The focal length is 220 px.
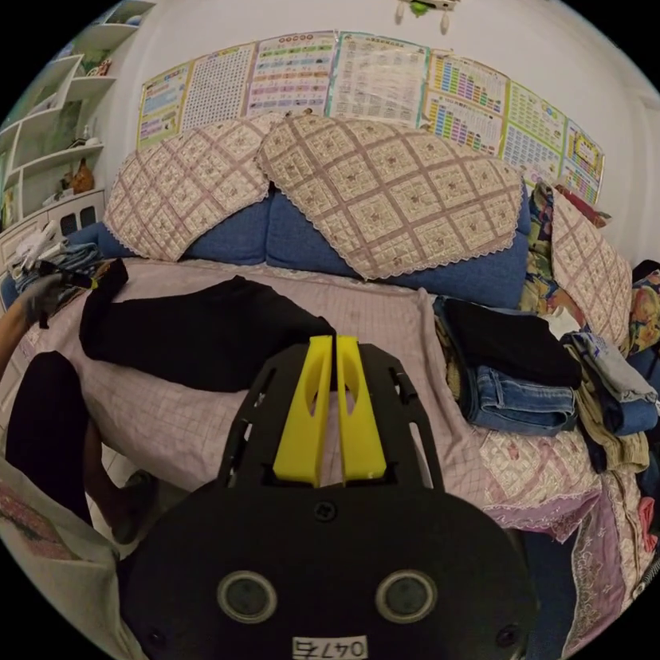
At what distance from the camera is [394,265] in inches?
26.34

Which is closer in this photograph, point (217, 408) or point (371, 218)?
point (217, 408)

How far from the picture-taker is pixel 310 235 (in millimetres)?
688

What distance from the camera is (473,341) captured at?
35.2 cm

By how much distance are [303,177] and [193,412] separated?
0.744 metres

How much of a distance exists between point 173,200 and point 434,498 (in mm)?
1076

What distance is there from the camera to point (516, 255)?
0.638 m

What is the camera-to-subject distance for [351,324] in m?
0.534

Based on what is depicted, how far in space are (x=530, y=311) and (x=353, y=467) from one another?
1.016 meters

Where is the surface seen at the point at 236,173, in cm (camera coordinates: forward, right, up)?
(67.2, -35.0, 57.7)

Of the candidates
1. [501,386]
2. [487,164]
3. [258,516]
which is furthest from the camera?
[487,164]

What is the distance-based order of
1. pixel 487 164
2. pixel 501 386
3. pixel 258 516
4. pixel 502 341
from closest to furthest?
pixel 258 516 → pixel 501 386 → pixel 502 341 → pixel 487 164

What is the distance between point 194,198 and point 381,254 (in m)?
0.729

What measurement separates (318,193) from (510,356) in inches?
27.38

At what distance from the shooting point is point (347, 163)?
61.7cm

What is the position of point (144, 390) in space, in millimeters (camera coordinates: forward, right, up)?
(315, -337, -104)

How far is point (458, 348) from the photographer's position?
15.44 inches

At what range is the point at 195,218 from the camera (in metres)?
0.696

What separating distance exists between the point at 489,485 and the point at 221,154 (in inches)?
48.09

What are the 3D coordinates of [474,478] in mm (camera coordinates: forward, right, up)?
(255, 224, -231)

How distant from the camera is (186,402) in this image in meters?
0.314

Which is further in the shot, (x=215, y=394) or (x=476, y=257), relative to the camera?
(x=476, y=257)

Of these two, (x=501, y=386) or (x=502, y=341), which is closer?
(x=501, y=386)
